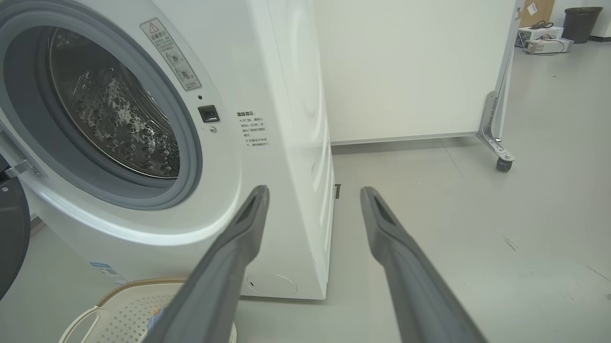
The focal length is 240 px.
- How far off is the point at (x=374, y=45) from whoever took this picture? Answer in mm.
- 738 mm
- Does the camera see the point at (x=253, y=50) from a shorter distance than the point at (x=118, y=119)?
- yes
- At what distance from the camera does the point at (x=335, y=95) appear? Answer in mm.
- 836 mm
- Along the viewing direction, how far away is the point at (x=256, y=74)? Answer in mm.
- 240 mm
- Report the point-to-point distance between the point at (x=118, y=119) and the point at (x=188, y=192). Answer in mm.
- 390 mm
